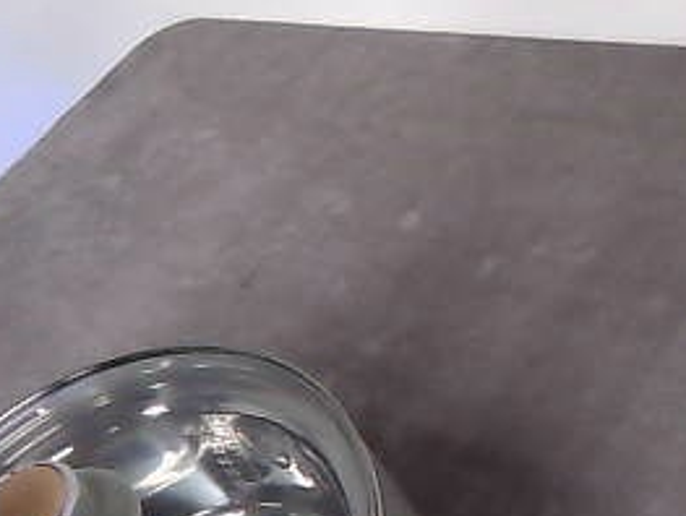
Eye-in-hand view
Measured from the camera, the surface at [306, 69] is 0.976 m away.
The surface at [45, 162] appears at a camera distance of 1.014 m.
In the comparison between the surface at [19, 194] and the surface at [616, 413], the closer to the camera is the surface at [616, 413].
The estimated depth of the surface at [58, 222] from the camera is 0.940 m.
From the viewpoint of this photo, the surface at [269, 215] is 0.847 m away.
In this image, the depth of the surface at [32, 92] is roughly 1.401 m.
